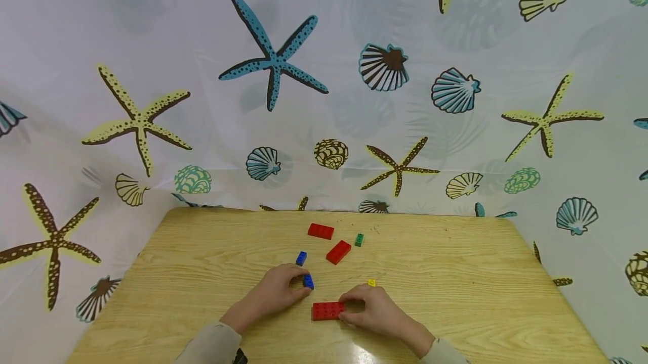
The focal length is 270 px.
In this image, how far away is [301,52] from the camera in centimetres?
47.7

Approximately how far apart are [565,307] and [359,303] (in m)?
0.469

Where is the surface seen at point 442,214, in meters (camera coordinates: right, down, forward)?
(0.304, 0.113, 0.814)

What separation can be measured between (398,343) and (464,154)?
0.478m

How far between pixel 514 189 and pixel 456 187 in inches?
6.23

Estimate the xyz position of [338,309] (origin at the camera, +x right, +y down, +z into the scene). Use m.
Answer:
(-0.008, 0.289, 0.543)

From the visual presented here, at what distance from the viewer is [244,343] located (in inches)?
19.77

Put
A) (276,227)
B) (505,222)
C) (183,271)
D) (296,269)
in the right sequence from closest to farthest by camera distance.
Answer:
(296,269) < (183,271) < (276,227) < (505,222)

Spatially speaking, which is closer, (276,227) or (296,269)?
(296,269)

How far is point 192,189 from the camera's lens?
637 mm

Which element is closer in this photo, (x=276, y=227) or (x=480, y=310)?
(x=480, y=310)

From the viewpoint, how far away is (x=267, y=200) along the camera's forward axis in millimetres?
751

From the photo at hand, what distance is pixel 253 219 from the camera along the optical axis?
0.749m

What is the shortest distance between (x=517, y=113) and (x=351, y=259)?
1.702 feet

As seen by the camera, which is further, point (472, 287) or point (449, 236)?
point (449, 236)

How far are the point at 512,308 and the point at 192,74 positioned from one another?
848mm

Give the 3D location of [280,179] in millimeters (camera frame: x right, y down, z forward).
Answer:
(-164, -3, 709)

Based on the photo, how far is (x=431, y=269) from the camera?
2.161ft

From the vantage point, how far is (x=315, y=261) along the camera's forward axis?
0.646 metres

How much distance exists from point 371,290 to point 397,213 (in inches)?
13.42

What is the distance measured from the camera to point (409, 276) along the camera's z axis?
2.089 feet

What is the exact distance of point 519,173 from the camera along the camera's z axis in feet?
2.286

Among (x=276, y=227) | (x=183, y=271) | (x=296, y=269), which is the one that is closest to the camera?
(x=296, y=269)
